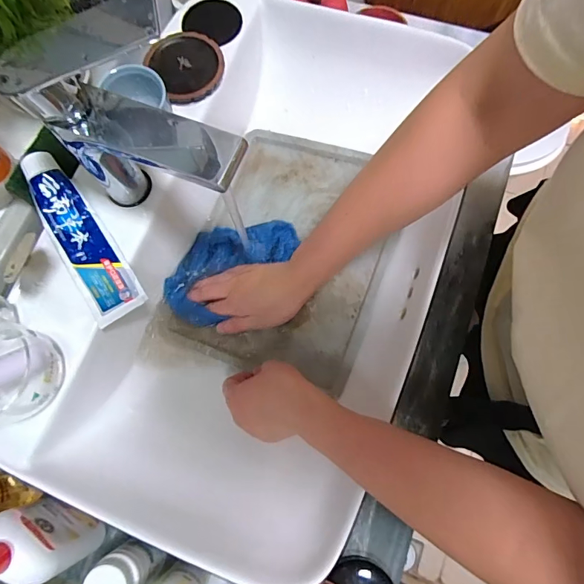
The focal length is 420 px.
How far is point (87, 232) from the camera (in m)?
0.397
